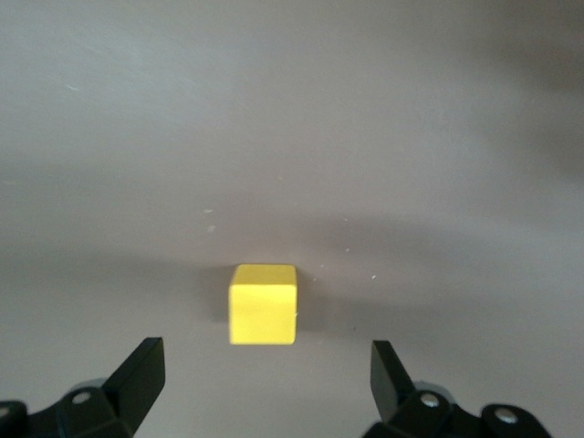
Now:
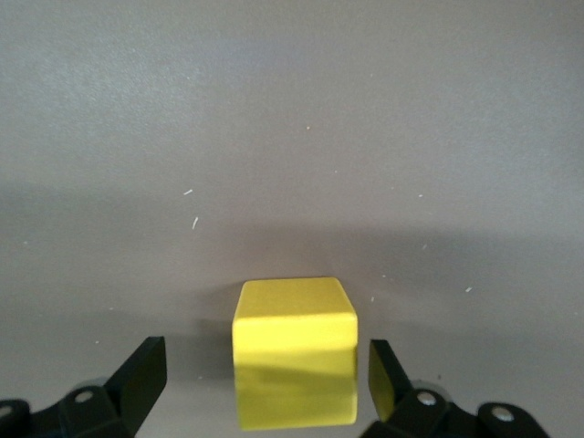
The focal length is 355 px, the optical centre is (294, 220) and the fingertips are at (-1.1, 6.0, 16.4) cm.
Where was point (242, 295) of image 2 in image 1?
[235, 272]
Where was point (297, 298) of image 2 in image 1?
[268, 276]
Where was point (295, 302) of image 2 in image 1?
[266, 278]
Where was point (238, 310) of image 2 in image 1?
[232, 281]
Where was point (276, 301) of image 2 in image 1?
[255, 276]
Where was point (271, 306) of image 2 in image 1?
[252, 279]
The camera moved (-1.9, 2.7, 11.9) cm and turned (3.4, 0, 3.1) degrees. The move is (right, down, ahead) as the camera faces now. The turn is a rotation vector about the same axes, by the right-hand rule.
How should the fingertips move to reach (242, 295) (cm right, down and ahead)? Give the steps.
Same point in image 1: (235, 272)
Lens distortion: small
Without the rotation = (235, 272) rotated by (-3.4, 0, -3.1) degrees = (238, 297)
Disparity in x = 238 - 242 = -4 px, too small to triangulate
Depth ≈ 16.3 cm
Right of the camera = (x - centre x) · depth / focal length = (242 - 294) · 16.3 / 355 = -2.4 cm
Down from the camera = (y - centre y) · depth / focal length = (295 - 220) · 16.3 / 355 = 3.4 cm
Offset = (right, down, depth) - fingertips = (-2.4, 3.4, 16.3) - (-1.1, 6.0, 16.4) = (-1.3, -2.6, -0.1) cm
Would the fingertips close on that exact spot? no
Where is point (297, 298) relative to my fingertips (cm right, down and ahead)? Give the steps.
Same point in image 1: (268, 276)
Lens distortion: small
Without the rotation = (268, 276) rotated by (-3.4, 0, -3.1) degrees = (271, 299)
Disparity in x = 271 - 297 = -26 px
Pixels from centre = 271 - 294 = -23 px
Depth = (focal length · move right - pixels from centre · move ahead) / disparity = (355 · (-1.9) - (-23) · 11.9) / (-26) = (-674.5 - (-273.7)) / (-26) = -400.8 / (-26) = 15.4 cm
Right of the camera = (x - centre x) · depth / focal length = (297 - 294) · 15.4 / 355 = 0.1 cm
Down from the camera = (y - centre y) · depth / focal length = (298 - 220) · 15.4 / 355 = 3.4 cm
Offset = (right, down, depth) - fingertips = (0.1, 3.4, 15.4) - (-1.1, 6.0, 16.4) = (1.2, -2.6, -1.0) cm
Would the fingertips close on that exact spot? no
